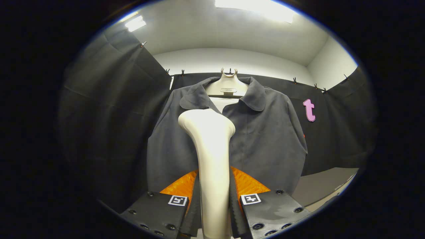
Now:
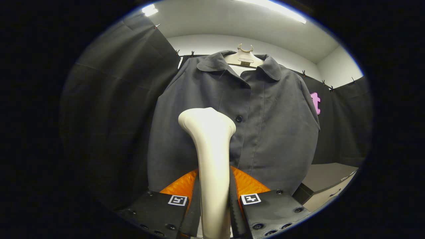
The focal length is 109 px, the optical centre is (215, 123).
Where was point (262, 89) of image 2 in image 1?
[245, 124]
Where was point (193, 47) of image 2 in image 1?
[182, 64]
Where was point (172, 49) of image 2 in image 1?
[161, 69]
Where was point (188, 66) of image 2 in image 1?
[173, 101]
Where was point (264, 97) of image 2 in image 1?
[247, 132]
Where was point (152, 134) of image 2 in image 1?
[149, 172]
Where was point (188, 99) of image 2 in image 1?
[174, 140]
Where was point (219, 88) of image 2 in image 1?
hidden
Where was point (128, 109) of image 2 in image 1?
[125, 136]
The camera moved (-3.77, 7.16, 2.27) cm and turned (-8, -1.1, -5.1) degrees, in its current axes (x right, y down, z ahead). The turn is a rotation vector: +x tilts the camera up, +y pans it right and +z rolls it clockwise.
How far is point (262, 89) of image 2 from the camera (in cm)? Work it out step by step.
In image 1: (245, 124)
Lens distortion: too large to triangulate
Depth: about 24.8 cm
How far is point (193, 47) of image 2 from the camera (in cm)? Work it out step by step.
In image 1: (182, 64)
Lens distortion: too large to triangulate
Depth: about 168.0 cm
